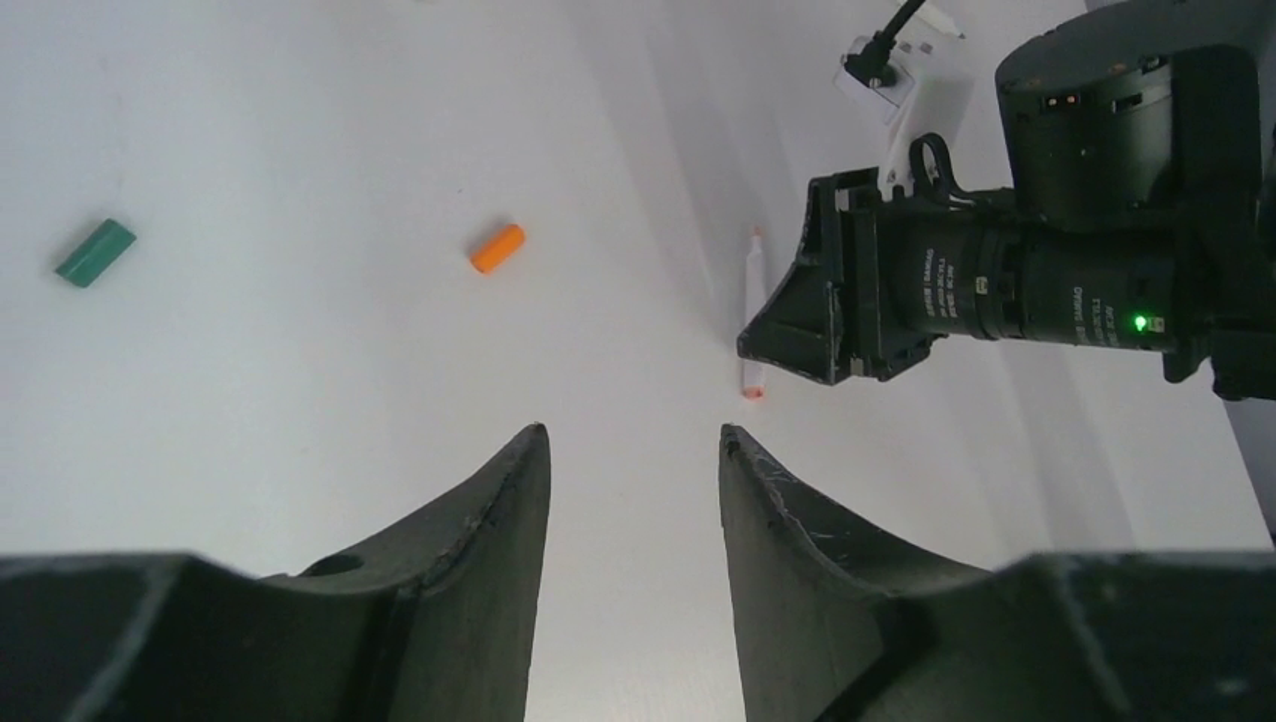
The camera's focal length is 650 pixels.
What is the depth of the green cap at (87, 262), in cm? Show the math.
Real size ≈ 3.1 cm
Endpoints: (68, 282), (123, 227)
Size in pixels = sqrt((123 - 68)^2 + (282 - 227)^2) = 78 px
Depth = focal length * real size / size in pixels = 650 * 3.1 / 78 = 25.8 cm
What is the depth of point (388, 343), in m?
0.317
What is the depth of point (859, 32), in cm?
49.7
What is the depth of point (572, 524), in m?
0.336
